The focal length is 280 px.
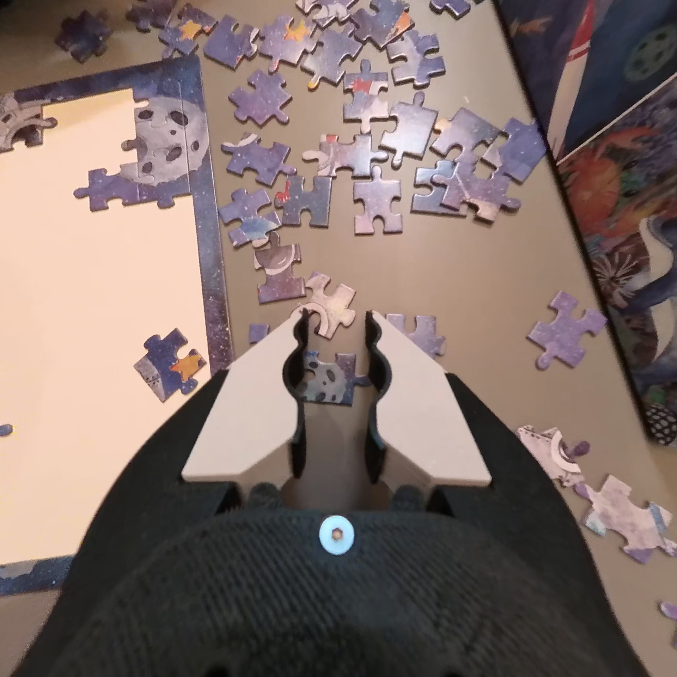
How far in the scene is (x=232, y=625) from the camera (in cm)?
4.0

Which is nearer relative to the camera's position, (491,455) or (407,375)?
(491,455)

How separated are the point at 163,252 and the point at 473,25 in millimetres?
233

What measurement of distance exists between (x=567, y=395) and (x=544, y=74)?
0.172 meters

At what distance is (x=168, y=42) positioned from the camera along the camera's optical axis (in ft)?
0.610

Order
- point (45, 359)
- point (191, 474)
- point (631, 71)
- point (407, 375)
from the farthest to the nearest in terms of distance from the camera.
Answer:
point (45, 359), point (631, 71), point (407, 375), point (191, 474)

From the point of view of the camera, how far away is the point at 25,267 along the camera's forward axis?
0.171 metres

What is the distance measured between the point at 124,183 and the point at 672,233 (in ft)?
0.925

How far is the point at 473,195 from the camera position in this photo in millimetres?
157

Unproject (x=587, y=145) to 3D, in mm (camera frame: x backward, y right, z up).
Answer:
(-142, 124, 96)

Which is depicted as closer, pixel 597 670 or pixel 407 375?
pixel 597 670

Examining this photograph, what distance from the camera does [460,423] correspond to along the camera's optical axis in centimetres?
7.5

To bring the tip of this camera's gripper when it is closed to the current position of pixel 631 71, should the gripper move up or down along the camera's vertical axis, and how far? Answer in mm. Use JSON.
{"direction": "up", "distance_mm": 101}

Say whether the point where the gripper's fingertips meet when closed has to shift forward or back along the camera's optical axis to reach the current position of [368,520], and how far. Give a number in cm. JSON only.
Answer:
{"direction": "back", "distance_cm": 10.1}

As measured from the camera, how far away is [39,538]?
0.150 m

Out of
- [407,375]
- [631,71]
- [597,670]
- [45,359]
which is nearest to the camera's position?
[597,670]

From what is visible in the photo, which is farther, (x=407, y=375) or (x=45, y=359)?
(x=45, y=359)

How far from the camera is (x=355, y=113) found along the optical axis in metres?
0.171

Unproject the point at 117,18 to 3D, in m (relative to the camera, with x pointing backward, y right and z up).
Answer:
(-0.191, -0.148, 0.215)

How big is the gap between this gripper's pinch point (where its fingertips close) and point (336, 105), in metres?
0.130

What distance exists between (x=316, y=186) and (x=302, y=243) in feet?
0.117

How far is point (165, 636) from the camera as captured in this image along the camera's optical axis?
0.039 metres

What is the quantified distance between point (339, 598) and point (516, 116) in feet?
0.760

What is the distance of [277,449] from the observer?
6.8 centimetres

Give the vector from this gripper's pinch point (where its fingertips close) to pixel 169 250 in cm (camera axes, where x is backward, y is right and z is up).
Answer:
(-1.5, -10.0, 3.8)

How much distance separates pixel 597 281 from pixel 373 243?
120 mm

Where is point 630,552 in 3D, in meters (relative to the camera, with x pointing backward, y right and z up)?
(-0.133, 0.136, -0.100)
